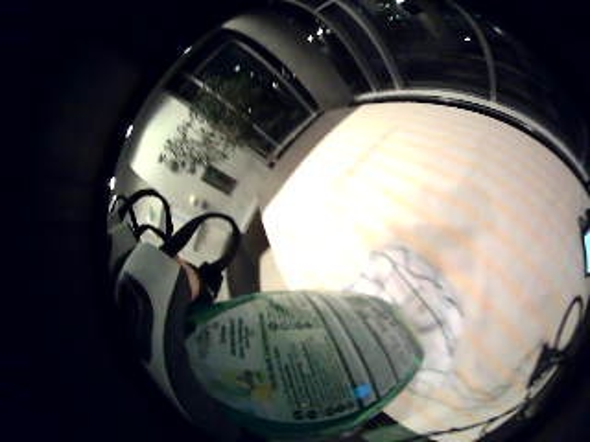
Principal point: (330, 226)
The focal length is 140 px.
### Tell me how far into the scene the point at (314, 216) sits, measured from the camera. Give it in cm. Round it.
45 cm

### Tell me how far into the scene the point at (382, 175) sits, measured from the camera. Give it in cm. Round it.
36 cm

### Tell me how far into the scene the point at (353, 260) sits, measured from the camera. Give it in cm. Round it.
31 cm

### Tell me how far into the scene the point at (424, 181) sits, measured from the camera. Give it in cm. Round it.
28 cm

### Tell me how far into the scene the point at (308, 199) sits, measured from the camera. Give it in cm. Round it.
50 cm

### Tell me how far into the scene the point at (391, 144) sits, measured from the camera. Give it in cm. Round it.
39 cm

